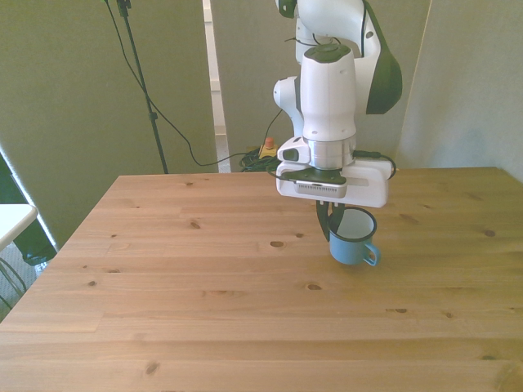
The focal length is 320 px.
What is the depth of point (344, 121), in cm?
49.0
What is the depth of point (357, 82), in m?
0.531
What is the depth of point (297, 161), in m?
0.551
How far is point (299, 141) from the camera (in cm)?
56.4
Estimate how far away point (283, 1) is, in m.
0.784
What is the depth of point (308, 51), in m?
0.484
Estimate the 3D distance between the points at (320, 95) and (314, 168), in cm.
13.1
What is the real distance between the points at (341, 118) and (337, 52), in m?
0.091
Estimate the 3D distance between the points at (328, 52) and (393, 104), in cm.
16.5
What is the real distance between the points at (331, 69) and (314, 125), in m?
0.085
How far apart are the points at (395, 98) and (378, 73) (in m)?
0.053
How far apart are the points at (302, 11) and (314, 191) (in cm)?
37.6
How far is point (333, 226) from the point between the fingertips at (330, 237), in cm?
3.8
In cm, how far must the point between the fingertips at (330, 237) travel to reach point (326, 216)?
5.8
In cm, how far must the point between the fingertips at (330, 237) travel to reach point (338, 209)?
7.9
